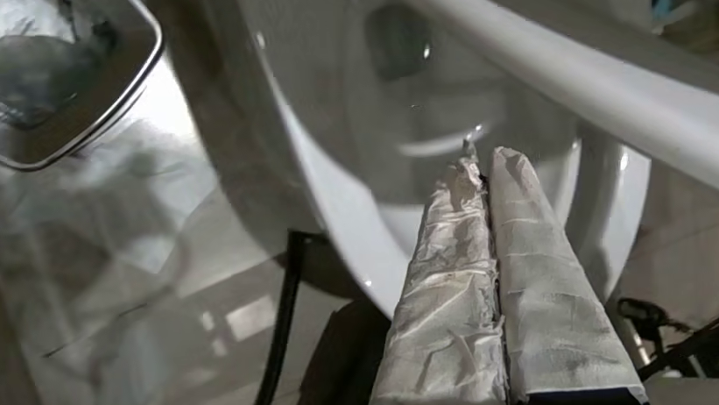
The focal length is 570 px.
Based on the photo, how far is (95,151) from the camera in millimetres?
805

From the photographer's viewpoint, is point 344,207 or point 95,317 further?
point 95,317

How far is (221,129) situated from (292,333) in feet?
1.08

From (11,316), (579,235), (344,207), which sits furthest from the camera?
(11,316)

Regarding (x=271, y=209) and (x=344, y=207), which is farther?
(x=271, y=209)

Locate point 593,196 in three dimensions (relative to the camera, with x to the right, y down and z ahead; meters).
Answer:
(0.241, -0.006, 0.559)

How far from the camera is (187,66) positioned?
2.761ft

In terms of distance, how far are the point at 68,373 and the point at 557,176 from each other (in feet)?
2.25

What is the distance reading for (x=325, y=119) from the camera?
0.42 meters

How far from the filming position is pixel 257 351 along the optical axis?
882 millimetres

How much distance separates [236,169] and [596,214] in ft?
1.77

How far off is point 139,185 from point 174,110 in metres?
0.12

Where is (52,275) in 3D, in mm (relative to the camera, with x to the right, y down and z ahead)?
(-392, 95, 775)

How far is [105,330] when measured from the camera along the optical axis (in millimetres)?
809

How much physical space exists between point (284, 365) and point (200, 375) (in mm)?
120

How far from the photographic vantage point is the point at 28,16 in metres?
0.56

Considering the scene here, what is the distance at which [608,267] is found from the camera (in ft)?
1.76

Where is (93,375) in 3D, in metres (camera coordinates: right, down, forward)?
(-0.359, 0.236, 0.811)

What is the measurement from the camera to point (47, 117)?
0.51 meters

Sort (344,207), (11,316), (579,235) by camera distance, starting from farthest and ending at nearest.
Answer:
(11,316)
(579,235)
(344,207)

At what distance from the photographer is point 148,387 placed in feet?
2.74

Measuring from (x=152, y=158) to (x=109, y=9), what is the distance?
0.35m

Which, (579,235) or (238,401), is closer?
(579,235)
